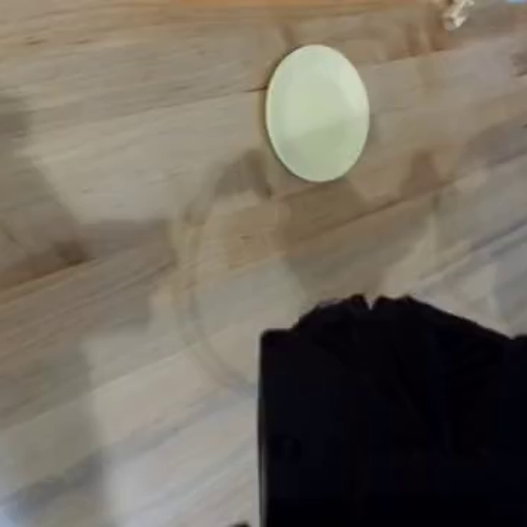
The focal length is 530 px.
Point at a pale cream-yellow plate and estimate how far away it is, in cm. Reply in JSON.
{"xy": [318, 100], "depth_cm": 46.5}
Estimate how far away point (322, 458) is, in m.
0.124
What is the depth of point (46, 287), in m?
0.364
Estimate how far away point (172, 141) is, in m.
0.402
